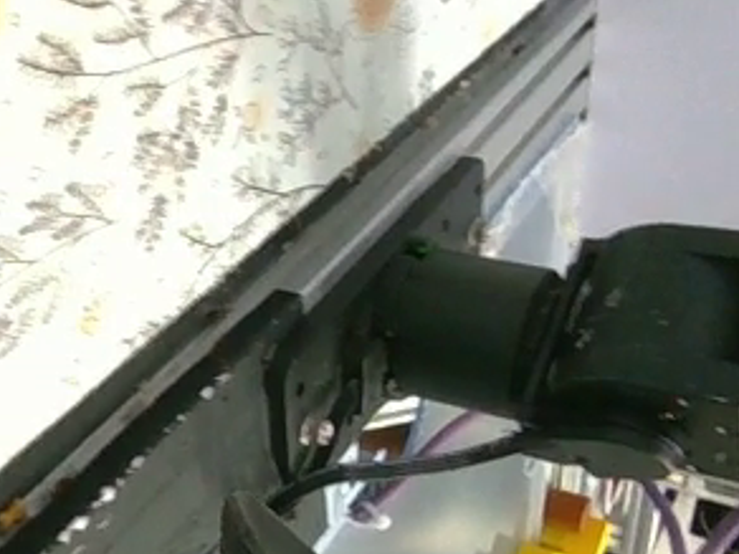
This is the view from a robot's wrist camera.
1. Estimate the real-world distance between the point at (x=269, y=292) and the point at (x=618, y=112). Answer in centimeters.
41.6cm.
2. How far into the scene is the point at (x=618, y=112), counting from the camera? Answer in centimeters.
74.9cm.
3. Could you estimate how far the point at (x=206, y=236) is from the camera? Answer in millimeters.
340mm.
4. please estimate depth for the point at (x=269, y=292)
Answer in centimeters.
39.2cm.
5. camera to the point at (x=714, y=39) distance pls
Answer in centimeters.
70.6cm.
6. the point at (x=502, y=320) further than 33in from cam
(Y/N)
N.
